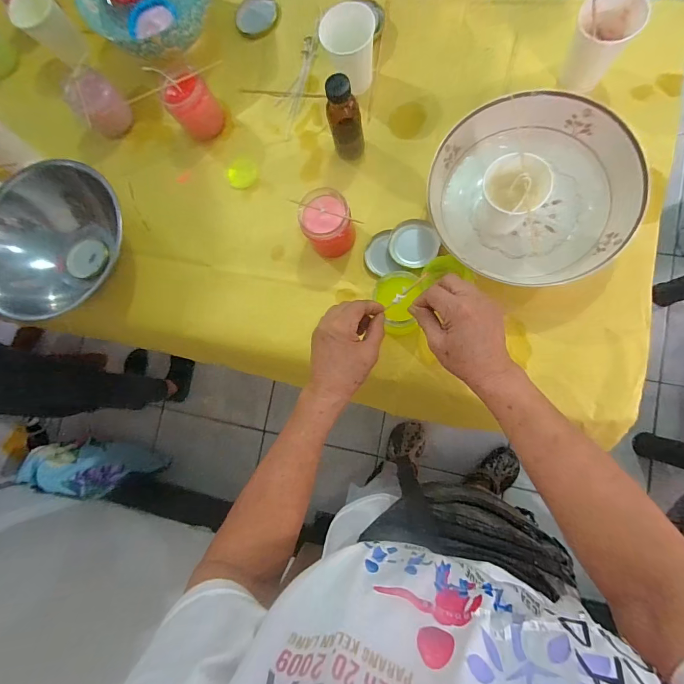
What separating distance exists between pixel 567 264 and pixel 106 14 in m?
0.73

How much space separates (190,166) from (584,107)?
1.770 feet

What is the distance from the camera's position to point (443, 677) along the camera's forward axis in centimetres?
21.1

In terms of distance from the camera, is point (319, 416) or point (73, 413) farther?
point (73, 413)

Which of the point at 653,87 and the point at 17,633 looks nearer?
the point at 653,87

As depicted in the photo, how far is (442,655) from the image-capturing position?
22.6cm

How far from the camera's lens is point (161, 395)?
124.0 cm

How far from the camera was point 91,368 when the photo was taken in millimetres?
1178

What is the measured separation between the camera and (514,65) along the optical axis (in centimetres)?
50.4

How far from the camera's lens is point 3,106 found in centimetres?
60.7

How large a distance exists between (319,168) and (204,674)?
0.55 metres

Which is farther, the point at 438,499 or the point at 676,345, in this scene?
the point at 676,345

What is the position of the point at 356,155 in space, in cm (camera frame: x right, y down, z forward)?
(2.0, -26.6, 51.9)

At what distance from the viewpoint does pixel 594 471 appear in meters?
0.30

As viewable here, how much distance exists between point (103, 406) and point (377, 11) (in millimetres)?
1271

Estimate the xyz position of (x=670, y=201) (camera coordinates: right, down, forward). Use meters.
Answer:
(0.919, -0.391, 1.013)

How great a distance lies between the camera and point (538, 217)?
0.48m

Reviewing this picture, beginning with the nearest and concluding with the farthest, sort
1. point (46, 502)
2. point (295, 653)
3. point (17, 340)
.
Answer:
point (295, 653) < point (46, 502) < point (17, 340)

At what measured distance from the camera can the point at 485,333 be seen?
0.35m

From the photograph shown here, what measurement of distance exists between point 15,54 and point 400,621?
36.06 inches

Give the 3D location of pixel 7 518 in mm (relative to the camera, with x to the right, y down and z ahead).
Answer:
(-884, 466, 957)

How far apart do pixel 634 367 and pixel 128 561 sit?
99.1cm

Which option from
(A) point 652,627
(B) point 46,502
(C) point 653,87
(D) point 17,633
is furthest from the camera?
(B) point 46,502
